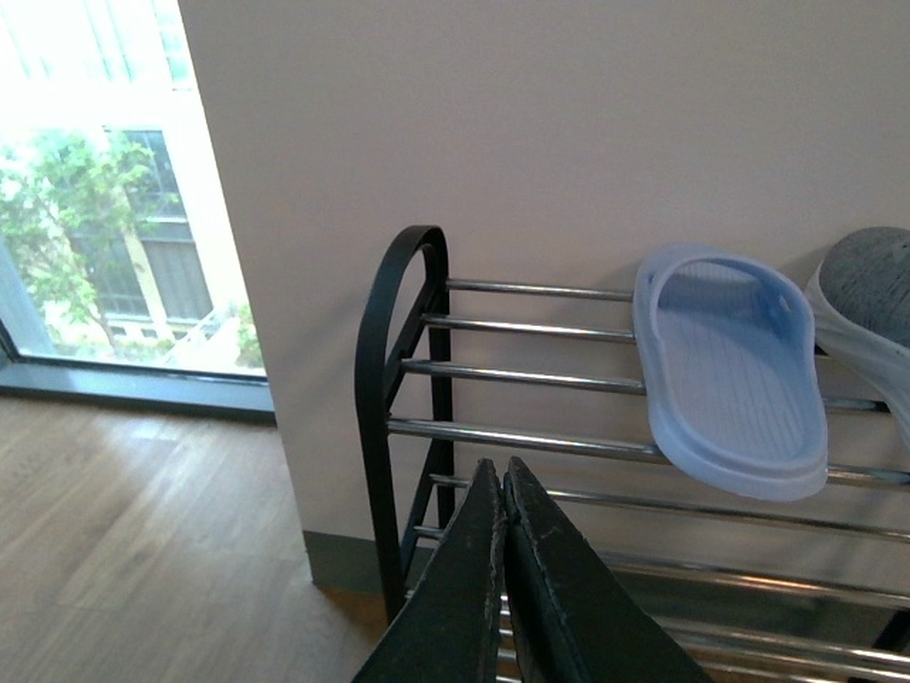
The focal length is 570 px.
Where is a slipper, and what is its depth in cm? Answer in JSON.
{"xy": [725, 337], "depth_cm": 35.0}
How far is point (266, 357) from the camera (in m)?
0.56
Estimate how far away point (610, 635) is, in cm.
6.1
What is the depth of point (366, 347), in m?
0.31
